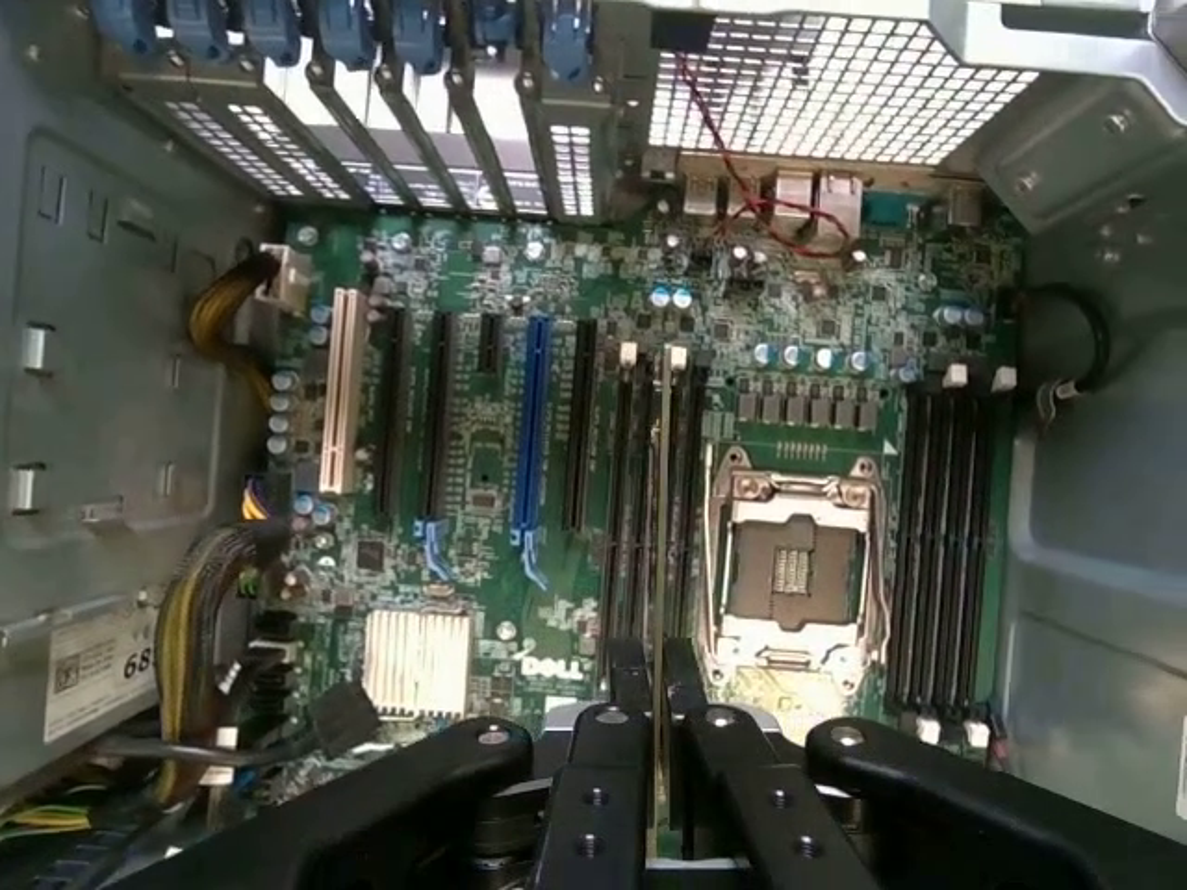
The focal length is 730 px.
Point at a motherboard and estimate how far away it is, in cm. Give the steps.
Position in the image: (553, 440)
Edge pixels: (264, 475), (1008, 465)
Apparent size = √((1008 − 264)² + (475 − 465)²) = 744 px
True size ≈ 31.5 cm
Depth = focal length × true size / apparent size = 730 × 31.5 / 744 = 30.9 cm
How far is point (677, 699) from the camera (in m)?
0.12
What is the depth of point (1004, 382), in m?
0.29
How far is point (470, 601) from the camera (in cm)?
31.5
